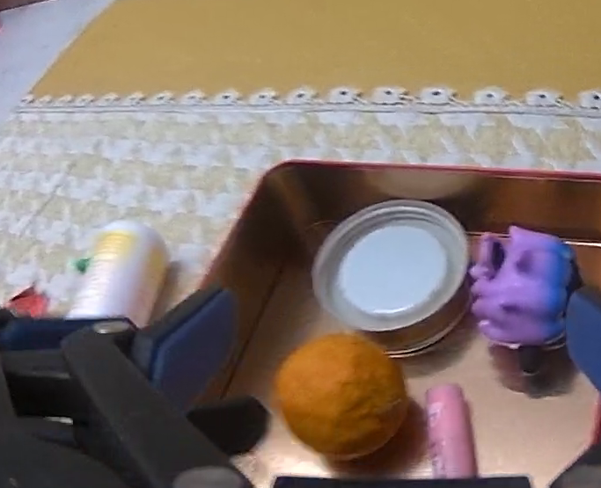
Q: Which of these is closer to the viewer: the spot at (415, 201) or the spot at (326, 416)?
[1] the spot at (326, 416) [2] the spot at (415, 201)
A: 1
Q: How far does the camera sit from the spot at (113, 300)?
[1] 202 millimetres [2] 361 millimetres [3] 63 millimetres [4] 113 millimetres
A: 2
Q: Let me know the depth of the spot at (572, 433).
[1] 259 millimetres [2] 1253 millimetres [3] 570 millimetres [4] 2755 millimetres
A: 1
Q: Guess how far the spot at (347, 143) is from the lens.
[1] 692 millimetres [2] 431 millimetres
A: 2
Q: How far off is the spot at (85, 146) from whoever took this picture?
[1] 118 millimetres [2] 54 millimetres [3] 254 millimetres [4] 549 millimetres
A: 4
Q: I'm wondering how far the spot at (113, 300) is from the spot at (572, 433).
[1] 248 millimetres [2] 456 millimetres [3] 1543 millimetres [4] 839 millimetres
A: 1
